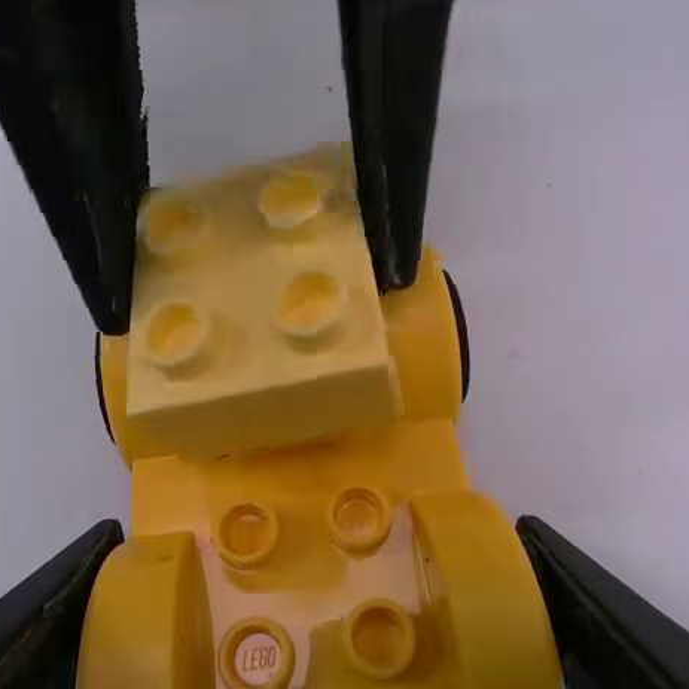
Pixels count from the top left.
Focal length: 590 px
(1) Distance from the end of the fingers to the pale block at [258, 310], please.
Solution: 4.6 centimetres
